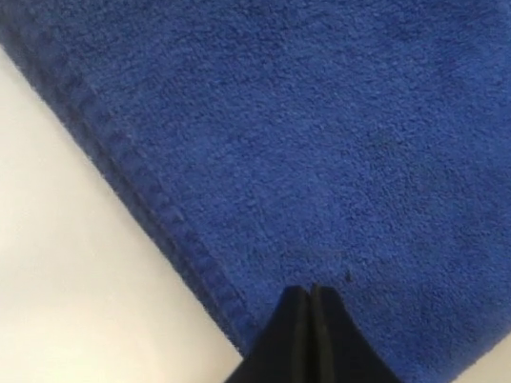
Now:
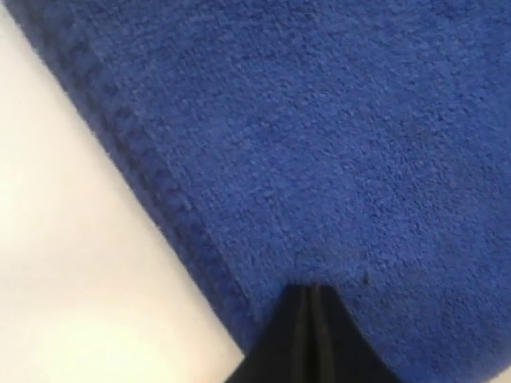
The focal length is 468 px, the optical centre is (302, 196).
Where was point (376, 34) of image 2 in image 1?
[339, 59]
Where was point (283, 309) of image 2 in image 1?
on the gripper
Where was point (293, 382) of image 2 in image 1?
on the gripper
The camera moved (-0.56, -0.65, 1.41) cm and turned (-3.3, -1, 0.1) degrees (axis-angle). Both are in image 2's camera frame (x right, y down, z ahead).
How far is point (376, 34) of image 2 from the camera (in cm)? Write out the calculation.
In image 1: (339, 59)
Lens distortion: small
Corrected for the turn = (339, 59) rotated by (3.3, 1, -0.1) degrees = (348, 29)
Shift in x = 348 - 376 = -28 px
Pixels from centre = 348 - 302 = 46 px
Depth = (focal length * move right - pixels from centre * move ahead) / shift = (468 * (-0.56) - 46 * 1.41) / (-28) = (-262.08 - 64.86) / (-28) = -326.94 / (-28) = 11.7 cm
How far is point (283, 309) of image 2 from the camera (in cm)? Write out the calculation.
In image 1: it moves with the camera, so can't triangulate
Estimated depth: about 10.1 cm
